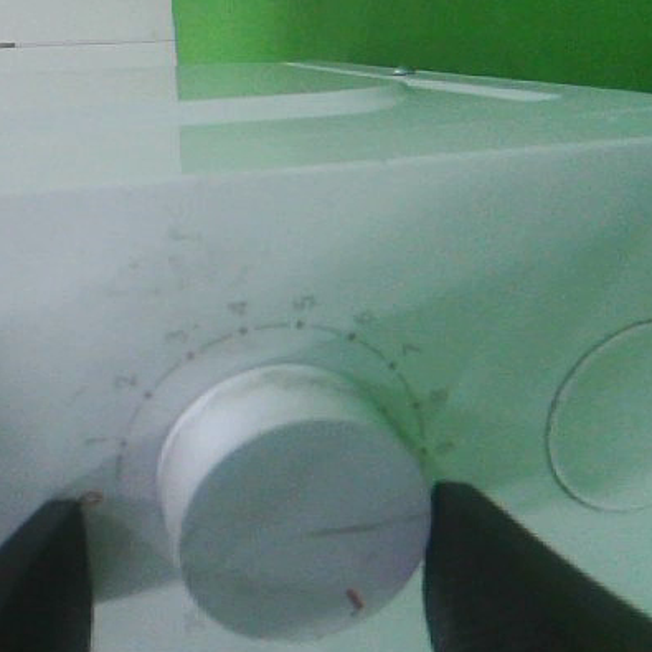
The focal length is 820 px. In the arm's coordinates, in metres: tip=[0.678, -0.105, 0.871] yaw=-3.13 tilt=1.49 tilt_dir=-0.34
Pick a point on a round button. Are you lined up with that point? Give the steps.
Round button: pixel (642, 410)
Going straight down, the gripper lands at: (237, 553)
Error right in the image ≈ -0.005 m (measured in the arm's xy plane; from this camera angle, the point appears right of the landing spot)
Error up in the image ≈ 0.021 m
Image right, in the arm's axes = (cos(yaw), sin(yaw)) = (cos(-3.13), sin(-3.13)) = (-1.000, -0.012)
Image up, in the arm's axes = (-sin(yaw), cos(yaw)) = (0.012, -1.000)
Move = error right × image right + error up × image up = -0.005 × (-1.000, -0.012) + 0.021 × (0.012, -1.000) = (0.005, -0.021) m
Goal = tip + move = (0.678, -0.105) + (0.005, -0.021) = (0.683, -0.126) m
Distance to move = √(0.005² + (-0.021)²) = 0.022 m
Lined up (within 0.02 m)? 0.022 ≥ 0.02, so no
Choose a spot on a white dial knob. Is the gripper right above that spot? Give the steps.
White dial knob: pixel (292, 502)
Going straight down, the gripper lands at: (237, 553)
Error right in the image ≈ 0.011 m
Error up in the image ≈ 0.010 m
Image right, in the arm's axes = (cos(yaw), sin(yaw)) = (cos(-3.13), sin(-3.13)) = (-1.000, -0.012)
Image up, in the arm's axes = (-sin(yaw), cos(yaw)) = (0.012, -1.000)
Move = error right × image right + error up × image up = 0.011 × (-1.000, -0.012) + 0.010 × (0.012, -1.000) = (-0.011, -0.010) m
Goal = tip + move = (0.678, -0.105) + (-0.011, -0.010) = (0.667, -0.115) m
Distance to move = √((-0.011)² + (-0.010)²) = 0.015 m
Lined up (within 0.02 m)? 0.015 < 0.02, so yes
